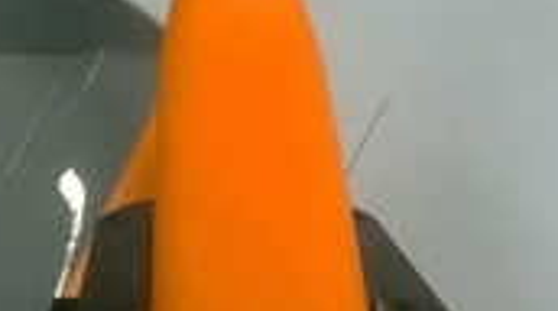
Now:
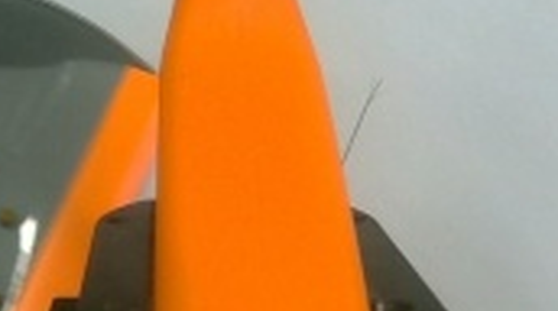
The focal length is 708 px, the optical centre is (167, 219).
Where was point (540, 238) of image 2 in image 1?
out of view
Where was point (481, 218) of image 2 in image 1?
out of view
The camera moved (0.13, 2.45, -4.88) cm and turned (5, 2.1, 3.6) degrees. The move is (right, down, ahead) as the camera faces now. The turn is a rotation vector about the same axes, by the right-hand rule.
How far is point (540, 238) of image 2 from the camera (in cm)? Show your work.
In image 1: out of view, so can't triangulate
Depth by eye ≈ 18.6 cm
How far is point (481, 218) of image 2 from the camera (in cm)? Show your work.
In image 1: out of view, so can't triangulate
Depth by eye ≈ 19.1 cm
